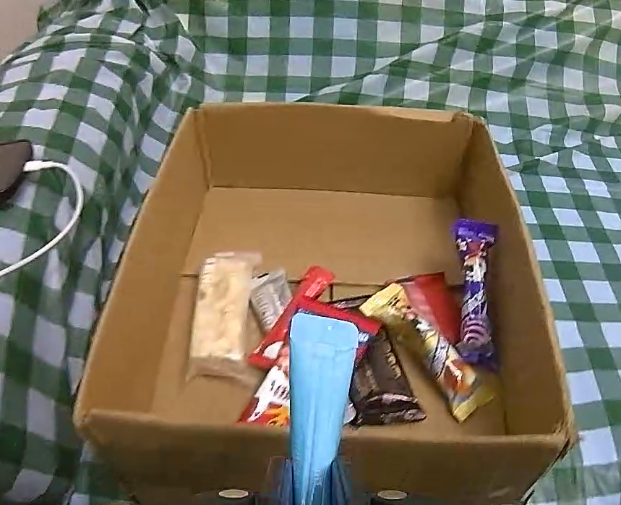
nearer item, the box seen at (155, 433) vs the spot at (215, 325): the box seen at (155, 433)
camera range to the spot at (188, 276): 19.0 inches
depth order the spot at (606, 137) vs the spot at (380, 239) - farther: the spot at (606, 137)
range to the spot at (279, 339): 15.9 inches
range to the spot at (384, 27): 28.6 inches
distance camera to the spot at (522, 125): 27.6 inches
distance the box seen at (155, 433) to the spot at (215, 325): 5.6 inches
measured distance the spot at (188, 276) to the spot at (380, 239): 7.3 inches
